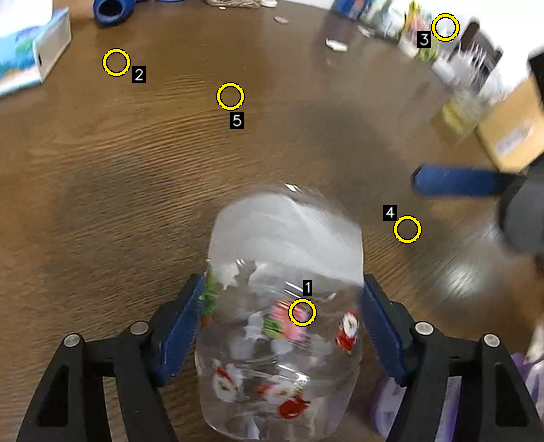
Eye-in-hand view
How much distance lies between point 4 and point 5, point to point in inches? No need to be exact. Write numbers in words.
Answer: Seven inches.
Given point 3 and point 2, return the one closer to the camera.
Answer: Point 2.
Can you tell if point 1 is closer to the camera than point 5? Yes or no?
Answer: Yes.
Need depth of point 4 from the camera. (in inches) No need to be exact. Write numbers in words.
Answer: Seven inches.
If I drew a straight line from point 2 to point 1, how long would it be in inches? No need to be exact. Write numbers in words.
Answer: Ten inches.
